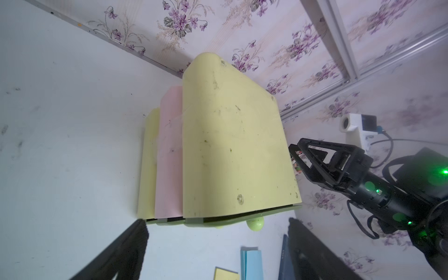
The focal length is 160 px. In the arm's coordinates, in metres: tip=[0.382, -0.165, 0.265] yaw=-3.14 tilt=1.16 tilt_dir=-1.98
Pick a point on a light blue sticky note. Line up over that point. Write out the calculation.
Light blue sticky note: pixel (254, 264)
Going straight down, the gripper lands at: (116, 233)
Error right in the image ≈ 0.348 m
Error up in the image ≈ -0.066 m
Image right, in the arm's axes = (cos(yaw), sin(yaw)) = (cos(-3.14), sin(-3.14)) = (-1.000, -0.002)
Image up, in the arm's axes = (-sin(yaw), cos(yaw)) = (0.002, -1.000)
Move = error right × image right + error up × image up = 0.348 × (-1.000, -0.002) + (-0.066) × (0.002, -1.000) = (-0.348, 0.065) m
New position = tip + move = (0.382, -0.165) + (-0.348, 0.065) = (0.034, -0.100) m
Length of the move = √((-0.348)² + 0.065²) = 0.354 m
Lined up before moving (within 0.02 m)? 0.354 ≥ 0.02, so no
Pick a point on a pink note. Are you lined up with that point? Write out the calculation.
Pink note: pixel (168, 180)
Going straight down, the gripper lands at: (116, 233)
Error right in the image ≈ 0.015 m
Error up in the image ≈ 0.057 m
Image right, in the arm's axes = (cos(yaw), sin(yaw)) = (cos(-3.14), sin(-3.14)) = (-1.000, -0.002)
Image up, in the arm's axes = (-sin(yaw), cos(yaw)) = (0.002, -1.000)
Move = error right × image right + error up × image up = 0.015 × (-1.000, -0.002) + 0.057 × (0.002, -1.000) = (-0.015, -0.057) m
New position = tip + move = (0.382, -0.165) + (-0.015, -0.057) = (0.367, -0.222) m
Length of the move = √((-0.015)² + (-0.057)²) = 0.059 m
Lined up (within 0.02 m)? 0.059 ≥ 0.02, so no
